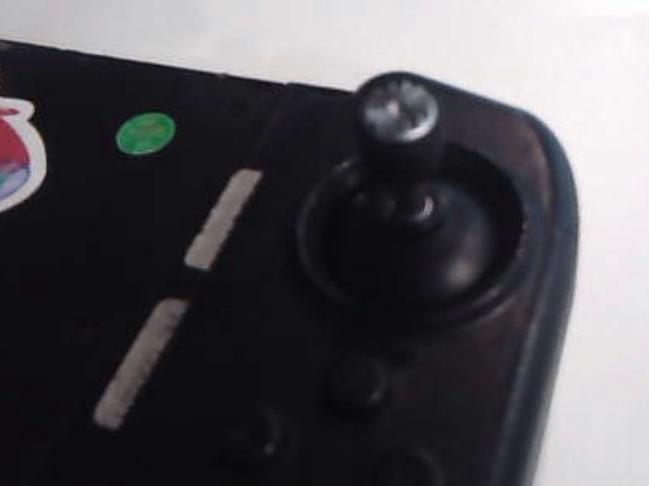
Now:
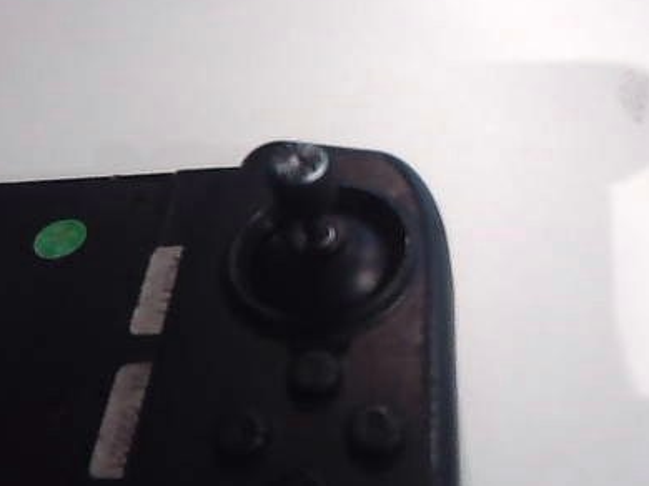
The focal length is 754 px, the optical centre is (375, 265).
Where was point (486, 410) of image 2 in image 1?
out of view
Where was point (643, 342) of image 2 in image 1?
out of view
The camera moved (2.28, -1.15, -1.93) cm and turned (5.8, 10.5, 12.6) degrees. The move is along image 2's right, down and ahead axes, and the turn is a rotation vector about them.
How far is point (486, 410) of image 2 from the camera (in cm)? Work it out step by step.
In image 1: out of view, so can't triangulate
Depth by eye ≈ 14.3 cm
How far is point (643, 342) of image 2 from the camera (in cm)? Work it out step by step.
In image 1: out of view, so can't triangulate
Depth by eye ≈ 14.7 cm
